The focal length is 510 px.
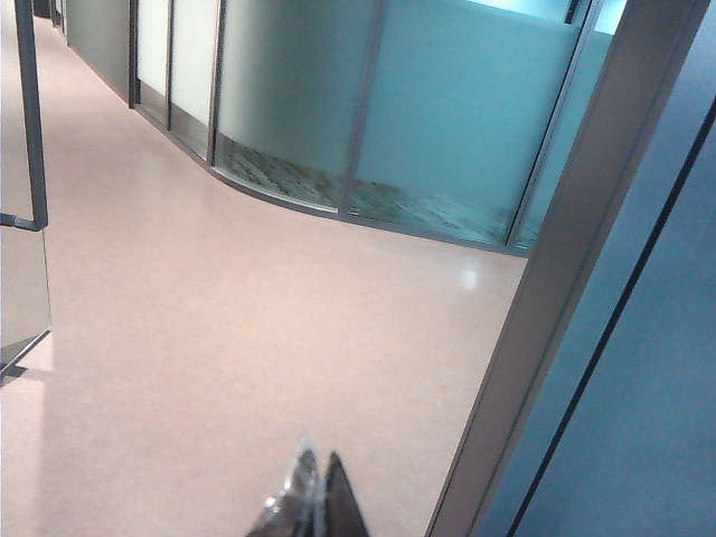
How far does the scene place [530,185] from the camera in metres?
2.760

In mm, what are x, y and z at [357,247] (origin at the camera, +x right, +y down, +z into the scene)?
(-50, -110, 2517)

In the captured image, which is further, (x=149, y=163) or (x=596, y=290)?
(x=149, y=163)

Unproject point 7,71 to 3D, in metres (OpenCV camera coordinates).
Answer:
(-0.792, -0.438, 1.114)

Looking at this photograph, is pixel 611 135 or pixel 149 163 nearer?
pixel 611 135

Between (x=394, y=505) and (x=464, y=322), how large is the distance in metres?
0.983

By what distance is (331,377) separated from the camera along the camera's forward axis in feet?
5.230

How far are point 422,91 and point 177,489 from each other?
6.972ft

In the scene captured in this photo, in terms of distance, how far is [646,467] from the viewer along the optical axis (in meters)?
0.364

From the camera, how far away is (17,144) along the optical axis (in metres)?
1.196

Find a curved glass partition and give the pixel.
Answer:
(369, 124)

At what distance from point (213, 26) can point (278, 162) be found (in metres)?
0.818

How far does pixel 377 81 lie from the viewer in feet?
8.438

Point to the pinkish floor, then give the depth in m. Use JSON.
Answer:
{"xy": [225, 337], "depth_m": 1.657}

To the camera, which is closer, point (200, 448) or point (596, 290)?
point (596, 290)

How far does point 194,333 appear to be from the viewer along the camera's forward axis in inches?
64.58

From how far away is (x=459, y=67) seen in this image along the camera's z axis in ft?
8.282

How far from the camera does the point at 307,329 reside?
1.798m

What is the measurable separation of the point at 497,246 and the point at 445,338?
45.42 inches
